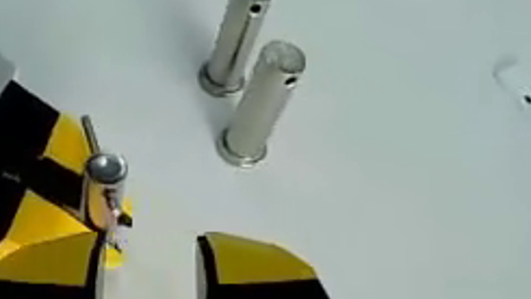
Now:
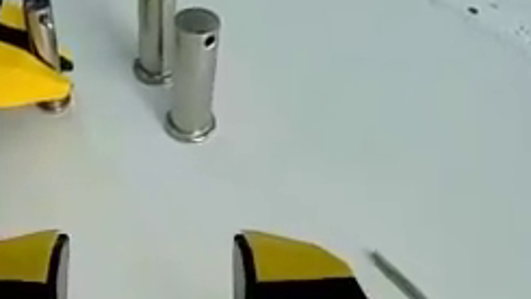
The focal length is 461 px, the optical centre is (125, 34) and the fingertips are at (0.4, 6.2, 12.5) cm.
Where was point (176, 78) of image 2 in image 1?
[244, 101]
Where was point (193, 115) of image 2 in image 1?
[249, 142]
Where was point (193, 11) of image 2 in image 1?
[282, 46]
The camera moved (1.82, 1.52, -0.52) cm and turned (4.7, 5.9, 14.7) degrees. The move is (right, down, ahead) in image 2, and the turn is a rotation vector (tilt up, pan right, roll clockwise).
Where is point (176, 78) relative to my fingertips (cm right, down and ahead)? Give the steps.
Same point in image 1: (244, 101)
Lens distortion: too large to triangulate
Depth ≈ 20.2 cm
Right of the camera = (x - centre x) × depth / focal length = (176 - 125) × 20.2 / 461 = 2.2 cm
Down from the camera = (y - centre y) × depth / focal length = (78 - 34) × 20.2 / 461 = 1.9 cm
Offset = (right, down, depth) - fingertips = (2.2, 1.9, 20.2) - (0.4, 6.2, 12.5) = (1.8, -4.3, 7.7) cm
Between the fingers? no
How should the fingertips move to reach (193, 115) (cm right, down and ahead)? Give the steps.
Same point in image 1: (249, 142)
Lens distortion: too large to triangulate
Depth ≈ 21.0 cm
Right of the camera ≈ 3.2 cm
Down from the camera ≈ 3.8 cm
Offset = (right, down, depth) - fingertips = (3.2, 3.8, 21.0) - (0.4, 6.2, 12.5) = (2.8, -2.4, 8.5) cm
Between the fingers? no
